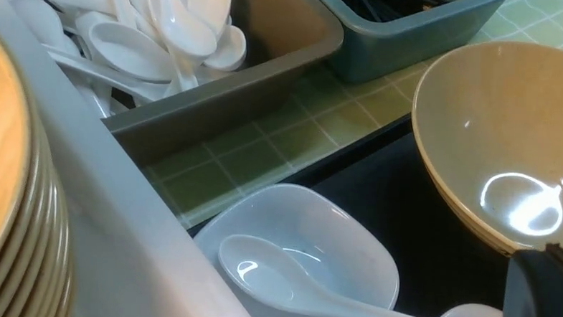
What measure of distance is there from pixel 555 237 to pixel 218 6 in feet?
1.049

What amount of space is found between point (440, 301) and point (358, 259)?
2.44 inches

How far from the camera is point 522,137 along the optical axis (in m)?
0.512

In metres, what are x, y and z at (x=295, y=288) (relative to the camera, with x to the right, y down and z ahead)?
(0.009, 0.085, 0.425)

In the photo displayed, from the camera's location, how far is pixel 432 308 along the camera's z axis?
433 millimetres

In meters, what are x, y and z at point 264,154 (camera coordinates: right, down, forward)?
(-0.013, -0.003, 0.509)

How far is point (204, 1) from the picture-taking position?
53.6 cm

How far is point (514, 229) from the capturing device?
1.571 ft

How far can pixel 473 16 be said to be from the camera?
1.862 ft

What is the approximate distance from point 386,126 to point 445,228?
0.339ft

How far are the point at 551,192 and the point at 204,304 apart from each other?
0.342 m

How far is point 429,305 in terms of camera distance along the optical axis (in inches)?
17.10

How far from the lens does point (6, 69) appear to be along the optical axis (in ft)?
0.776

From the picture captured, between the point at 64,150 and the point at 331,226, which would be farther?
the point at 331,226

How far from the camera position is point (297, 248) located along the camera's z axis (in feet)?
1.463

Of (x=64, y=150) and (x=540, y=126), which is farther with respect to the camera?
(x=540, y=126)

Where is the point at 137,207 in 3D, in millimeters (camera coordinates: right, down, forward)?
(-62, 21, 288)

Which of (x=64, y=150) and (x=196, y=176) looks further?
(x=196, y=176)

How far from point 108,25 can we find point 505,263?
33.9 centimetres

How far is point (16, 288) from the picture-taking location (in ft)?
0.761
